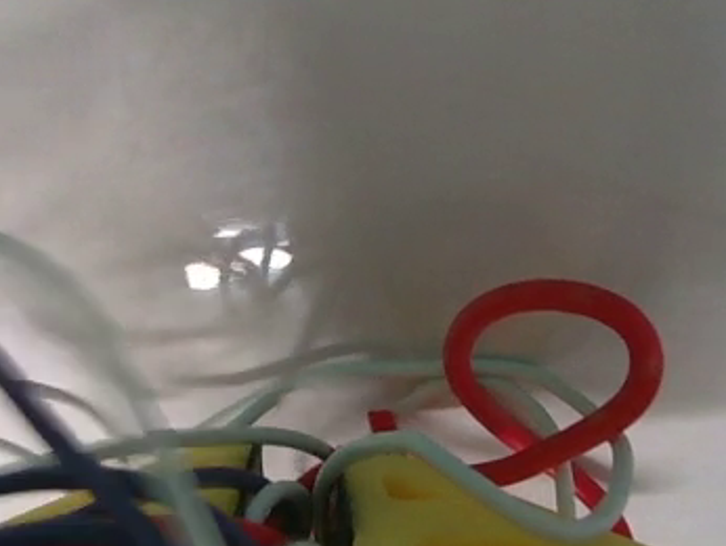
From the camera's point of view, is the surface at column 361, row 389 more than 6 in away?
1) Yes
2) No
2
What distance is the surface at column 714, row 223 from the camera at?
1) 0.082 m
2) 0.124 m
1
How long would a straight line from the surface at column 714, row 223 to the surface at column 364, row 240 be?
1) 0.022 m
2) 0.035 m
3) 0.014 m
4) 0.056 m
2
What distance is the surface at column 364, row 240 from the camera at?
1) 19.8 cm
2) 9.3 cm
2
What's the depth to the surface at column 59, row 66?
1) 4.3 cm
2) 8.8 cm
2
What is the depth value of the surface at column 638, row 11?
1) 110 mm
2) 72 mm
2
